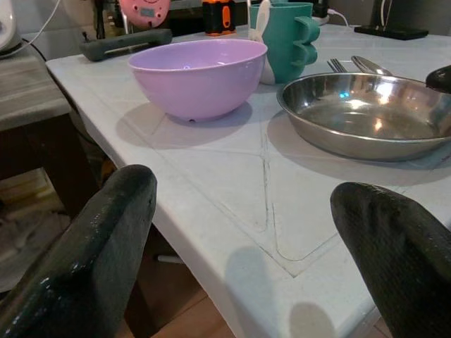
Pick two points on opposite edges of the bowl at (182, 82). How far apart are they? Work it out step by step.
True size ≈ 11.8 cm
Edge pixels: (140, 87), (260, 73)
Apparent size = sqrt((260 - 140)^2 + (87 - 73)^2) = 121 px
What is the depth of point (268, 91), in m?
0.37
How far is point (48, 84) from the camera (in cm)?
47.1
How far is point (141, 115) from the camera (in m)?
0.34
